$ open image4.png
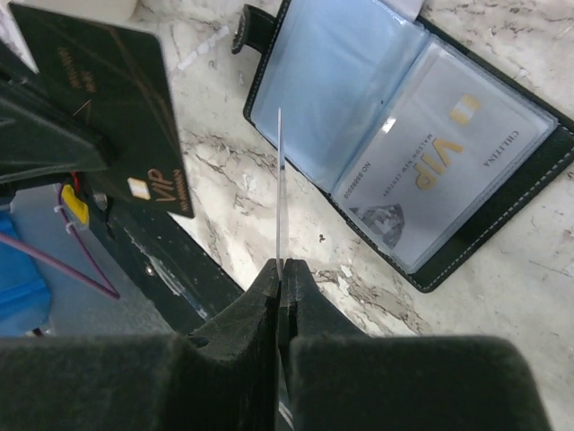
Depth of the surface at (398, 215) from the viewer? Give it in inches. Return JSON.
{"answer_in": 7.5}

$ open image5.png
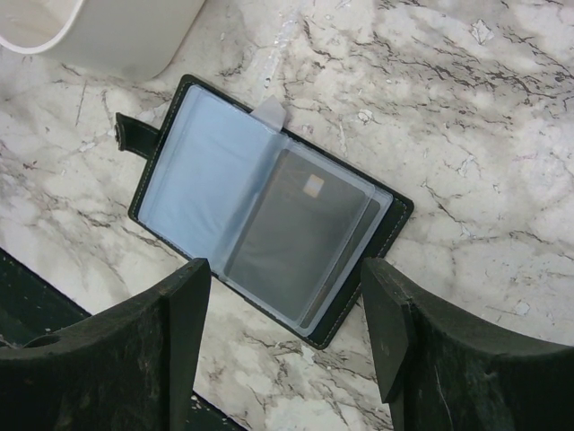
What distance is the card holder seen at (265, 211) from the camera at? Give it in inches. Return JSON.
{"answer_in": 8.9}

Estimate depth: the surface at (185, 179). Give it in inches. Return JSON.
{"answer_in": 9.5}

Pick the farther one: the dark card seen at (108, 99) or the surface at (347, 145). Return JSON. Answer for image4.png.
{"answer": "surface at (347, 145)"}

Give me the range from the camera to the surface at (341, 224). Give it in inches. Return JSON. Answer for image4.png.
{"answer_in": 9.0}

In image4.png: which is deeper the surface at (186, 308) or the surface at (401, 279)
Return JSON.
{"answer": "surface at (186, 308)"}

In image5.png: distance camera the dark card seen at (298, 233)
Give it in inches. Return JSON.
{"answer_in": 8.7}

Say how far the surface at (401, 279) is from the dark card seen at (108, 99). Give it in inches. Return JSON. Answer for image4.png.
{"answer_in": 6.4}

